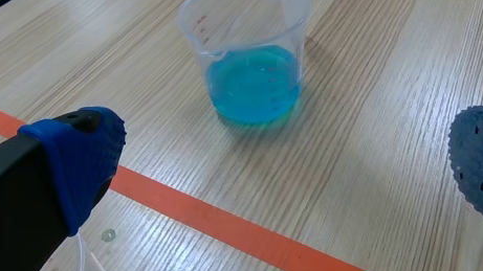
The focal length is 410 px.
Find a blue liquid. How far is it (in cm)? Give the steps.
Location: (255, 83)
Endpoints: (209, 93), (298, 79)
Size in pixels = sqrt((298 - 209)^2 + (93 - 79)^2) = 90 px
Real size ≈ 6.7 cm
Depth = focal length * real size / size in pixels = 410 * 6.7 / 90 = 30.5 cm
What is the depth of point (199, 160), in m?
0.308
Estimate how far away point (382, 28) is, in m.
0.397
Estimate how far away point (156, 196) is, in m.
0.289
